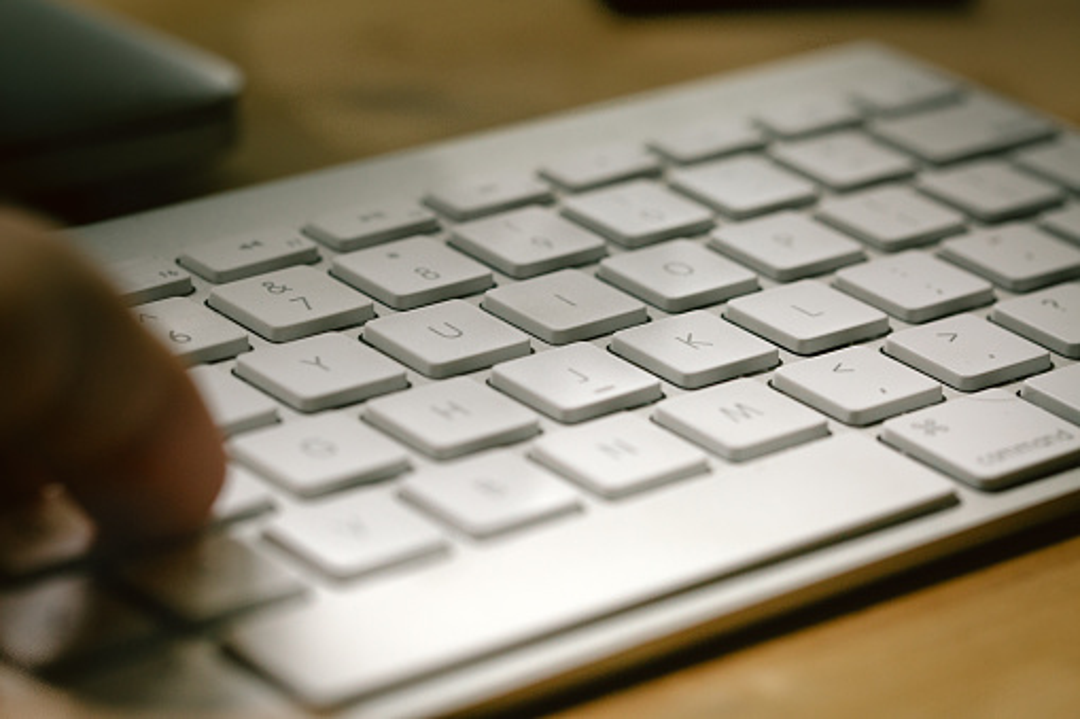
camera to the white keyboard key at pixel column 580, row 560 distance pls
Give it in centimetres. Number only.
31.4
